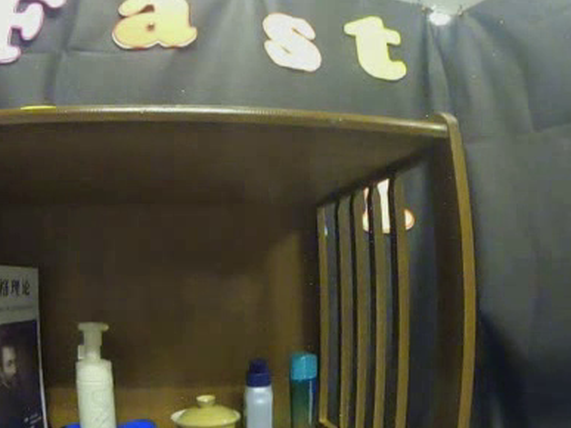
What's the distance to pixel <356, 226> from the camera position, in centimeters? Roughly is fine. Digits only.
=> 54
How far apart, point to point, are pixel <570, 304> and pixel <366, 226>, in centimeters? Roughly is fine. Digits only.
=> 71
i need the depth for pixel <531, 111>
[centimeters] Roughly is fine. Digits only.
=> 111
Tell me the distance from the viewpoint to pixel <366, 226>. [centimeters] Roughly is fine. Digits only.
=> 54
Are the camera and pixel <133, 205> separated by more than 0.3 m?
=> yes
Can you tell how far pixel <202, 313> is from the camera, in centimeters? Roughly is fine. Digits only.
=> 63
